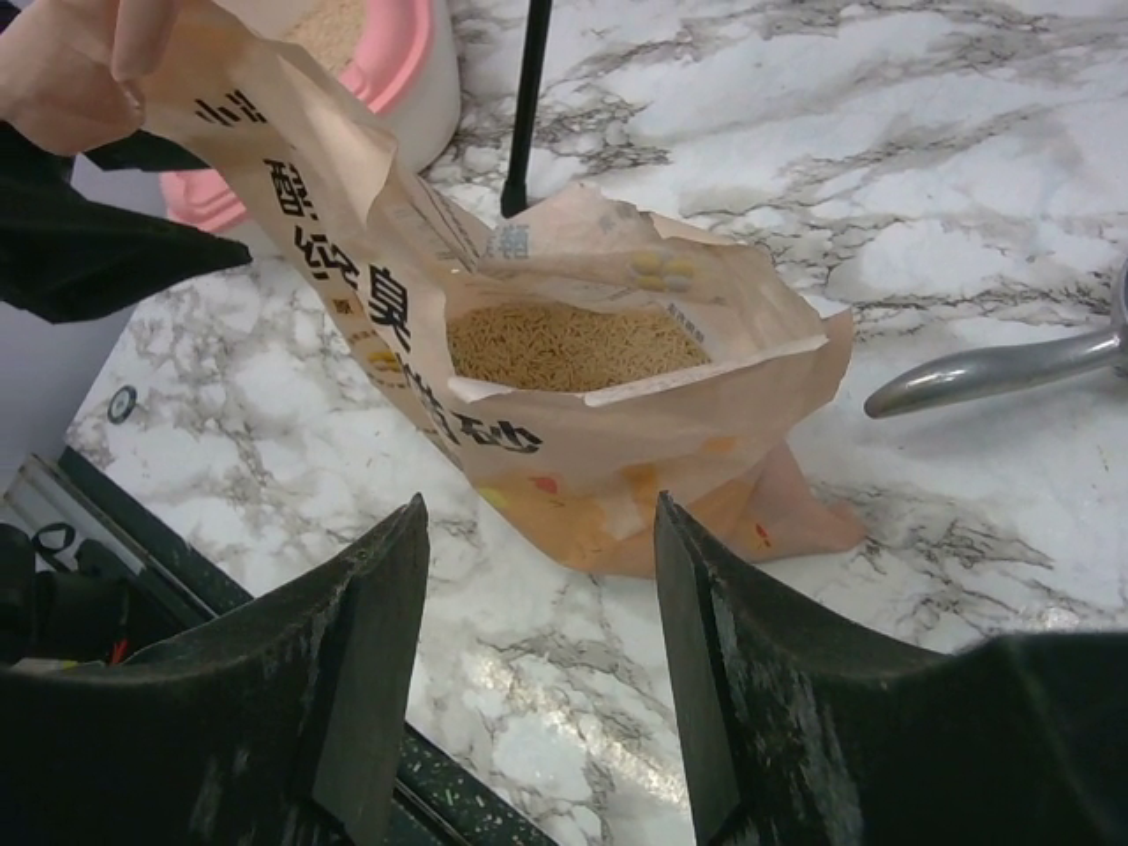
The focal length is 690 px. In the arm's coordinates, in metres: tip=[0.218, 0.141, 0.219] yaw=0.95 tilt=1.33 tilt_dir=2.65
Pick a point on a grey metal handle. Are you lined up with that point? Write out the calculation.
Grey metal handle: at (987, 371)
Where the gripper would land, going straight down: (769, 634)
Error right in the picture: about 0.108 m
Error up in the picture: about 0.086 m
Picture right, in the arm's axes = (cos(yaw), sin(yaw)) = (cos(0.95), sin(0.95)) = (0.582, 0.813)
Picture up, in the arm's axes = (-sin(yaw), cos(yaw)) = (-0.813, 0.582)
Move = error right * picture right + error up * picture up = 0.108 * (0.582, 0.813) + 0.086 * (-0.813, 0.582) = (-0.007, 0.138) m
Target = tip + move = (0.218, 0.141) + (-0.007, 0.138) = (0.211, 0.279) m
Length of the move = sqrt((-0.007)^2 + 0.138^2) = 0.138 m
Lined up (within 0.02 m)? 0.138 >= 0.02, so no
